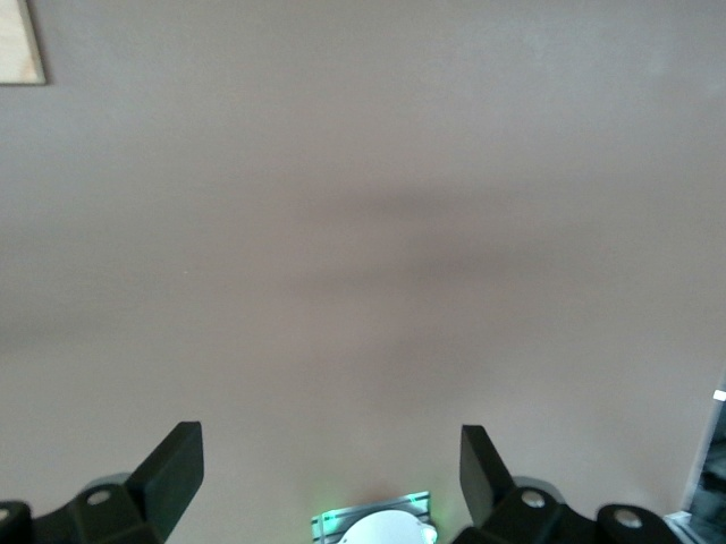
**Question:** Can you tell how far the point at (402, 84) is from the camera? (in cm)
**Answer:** 50.5

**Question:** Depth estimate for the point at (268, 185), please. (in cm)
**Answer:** 50.7

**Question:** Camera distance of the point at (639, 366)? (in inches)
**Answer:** 29.6

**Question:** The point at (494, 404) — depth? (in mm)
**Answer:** 701

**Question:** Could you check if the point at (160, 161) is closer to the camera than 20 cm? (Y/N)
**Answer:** N

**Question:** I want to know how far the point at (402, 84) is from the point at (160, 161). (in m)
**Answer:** 0.283

